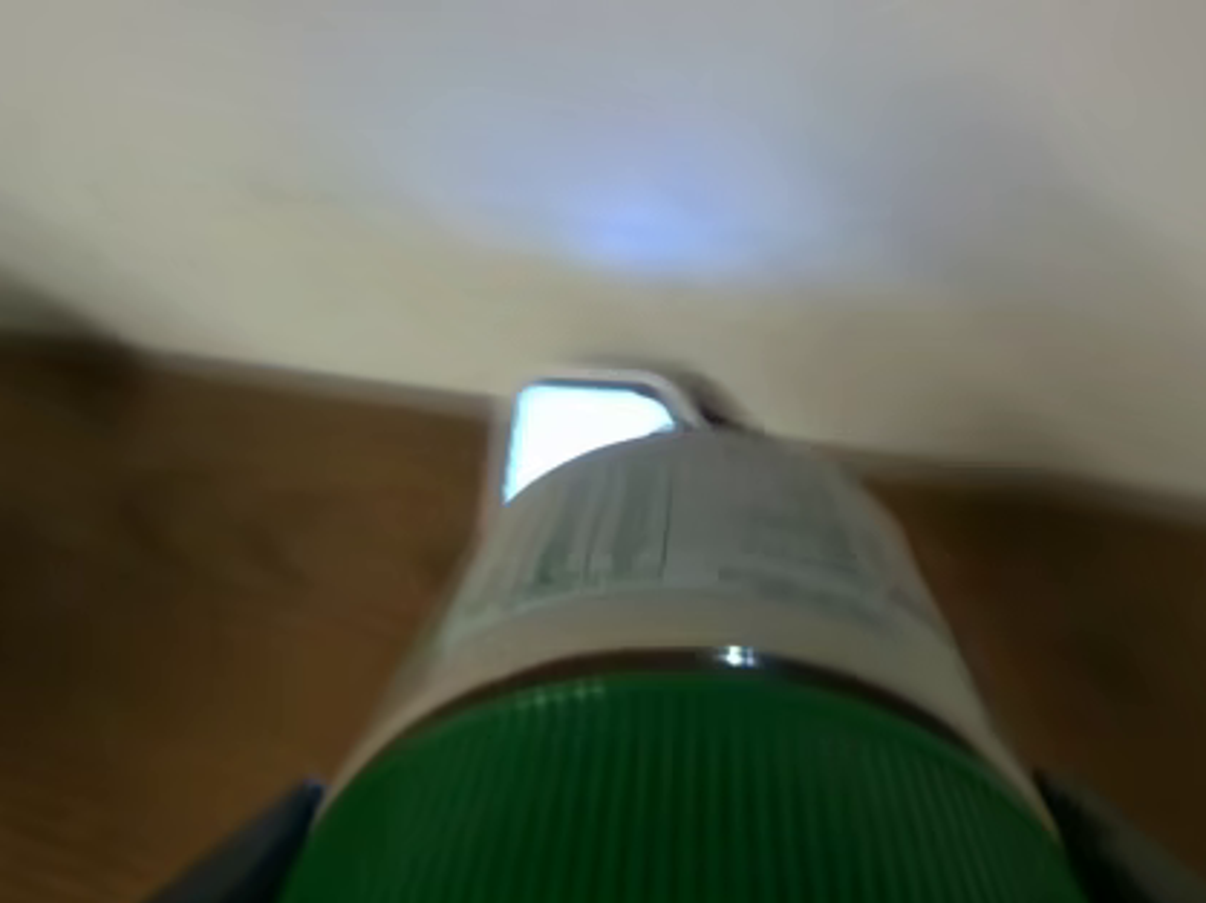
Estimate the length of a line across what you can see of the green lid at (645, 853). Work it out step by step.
Physical span: about 5.8 cm
Edges: (304, 853), (1060, 853)
Span in the image = 1060 - 304 = 756 px
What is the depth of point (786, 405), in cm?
47.1
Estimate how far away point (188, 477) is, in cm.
54.9
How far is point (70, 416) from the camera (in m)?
0.582
